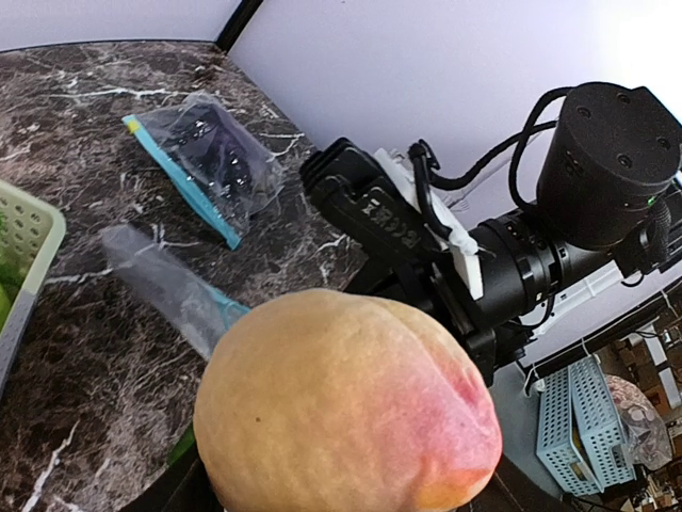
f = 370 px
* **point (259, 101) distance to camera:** 620 mm
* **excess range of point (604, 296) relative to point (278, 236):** 130 mm
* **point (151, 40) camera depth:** 530 mm
